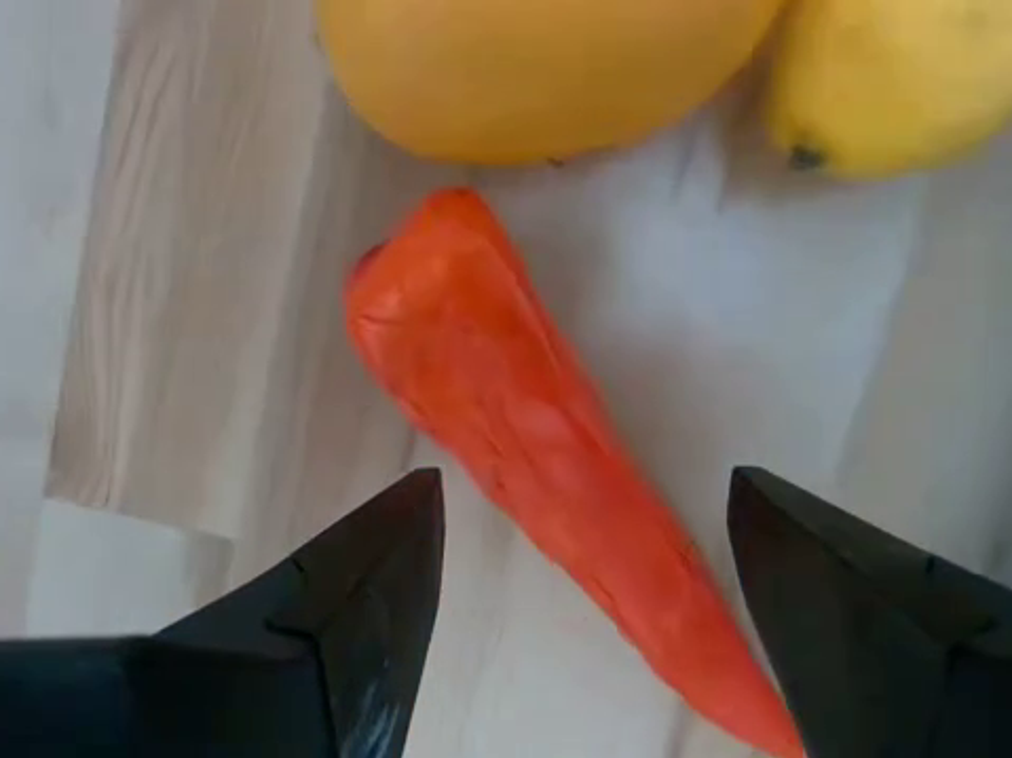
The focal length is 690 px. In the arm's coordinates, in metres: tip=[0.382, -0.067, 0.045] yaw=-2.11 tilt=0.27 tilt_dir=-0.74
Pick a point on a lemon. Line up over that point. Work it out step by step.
Lemon: pixel (917, 74)
Going straight down, the gripper lands at: (576, 475)
Gap right in the image ≈ 0.051 m
Gap up in the image ≈ 0.068 m
Image right, in the arm's axes = (cos(yaw), sin(yaw)) = (cos(-2.11), sin(-2.11)) = (-0.513, -0.858)
Image up, in the arm's axes = (-sin(yaw), cos(yaw)) = (0.858, -0.513)
Move = gap right × image right + gap up × image up = 0.051 × (-0.513, -0.858) + 0.068 × (0.858, -0.513) = (0.032, -0.079) m
Target = tip + move = (0.382, -0.067) + (0.032, -0.079) = (0.414, -0.146) m
Distance to move = √(0.032² + (-0.079)²) = 0.085 m
Lined up already (within 0.02 m)? 0.085 ≥ 0.02, so no
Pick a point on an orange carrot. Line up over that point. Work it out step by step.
Orange carrot: pixel (537, 476)
Going straight down, the gripper lands at: (576, 475)
Gap right in the image ≈ -0.007 m
Gap up in the image ≈ 0.000 m
Image right, in the arm's axes = (cos(yaw), sin(yaw)) = (cos(-2.11), sin(-2.11)) = (-0.513, -0.858)
Image up, in the arm's axes = (-sin(yaw), cos(yaw)) = (0.858, -0.513)
Move = gap right × image right + gap up × image up = -0.007 × (-0.513, -0.858) + 0.000 × (0.858, -0.513) = (0.004, 0.006) m
Target = tip + move = (0.382, -0.067) + (0.004, 0.006) = (0.386, -0.061) m
Distance to move = √(0.004² + 0.006²) = 0.007 m
Lined up already (within 0.02 m)? 0.007 < 0.02, so yes
